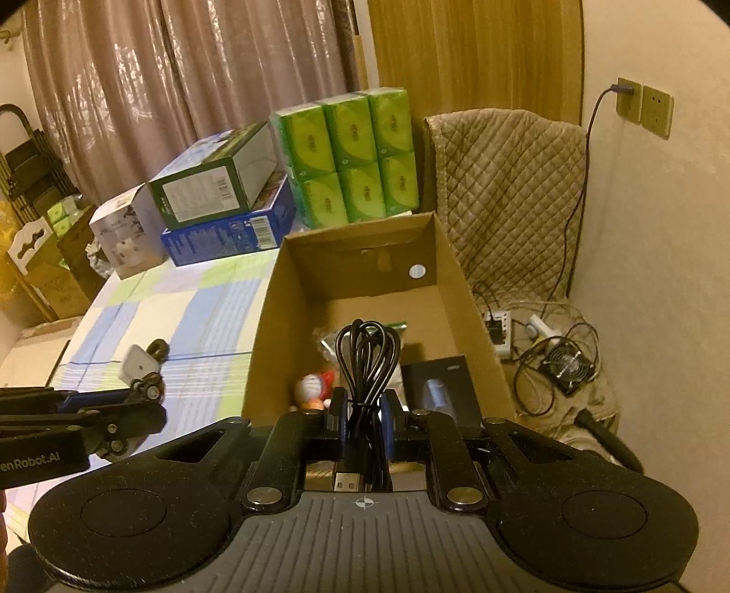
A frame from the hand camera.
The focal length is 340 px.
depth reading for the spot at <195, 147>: 26.3 inches.
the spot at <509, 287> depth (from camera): 34.7 inches.
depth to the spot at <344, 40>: 42.9 inches.
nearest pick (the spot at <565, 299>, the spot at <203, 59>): The spot at <565, 299>.
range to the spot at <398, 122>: 22.7 inches.
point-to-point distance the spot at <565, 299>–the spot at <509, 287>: 7.5 inches.
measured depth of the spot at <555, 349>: 29.1 inches.
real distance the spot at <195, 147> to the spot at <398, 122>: 18.7 inches.
